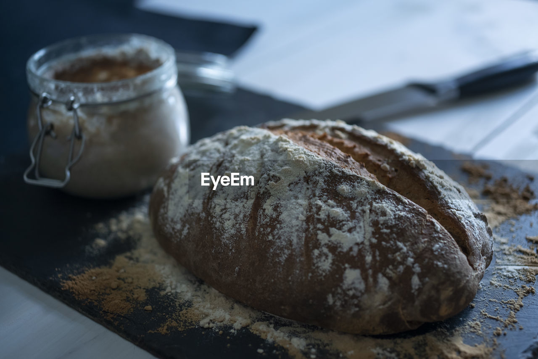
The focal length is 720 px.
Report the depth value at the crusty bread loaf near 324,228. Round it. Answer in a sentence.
The distance between the lens and the crusty bread loaf near 324,228 is 17 inches.

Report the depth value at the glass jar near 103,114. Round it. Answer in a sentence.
The distance between the lens and the glass jar near 103,114 is 20 inches.

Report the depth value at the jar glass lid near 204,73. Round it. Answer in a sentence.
The distance between the lens and the jar glass lid near 204,73 is 27 inches.

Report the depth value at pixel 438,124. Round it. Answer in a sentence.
The distance between the lens and pixel 438,124 is 26 inches.

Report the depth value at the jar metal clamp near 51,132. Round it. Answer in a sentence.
The distance between the lens and the jar metal clamp near 51,132 is 20 inches.

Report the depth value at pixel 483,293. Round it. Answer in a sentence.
The distance between the lens and pixel 483,293 is 18 inches.

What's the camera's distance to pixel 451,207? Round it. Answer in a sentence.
The estimated depth of pixel 451,207 from the camera is 17 inches.

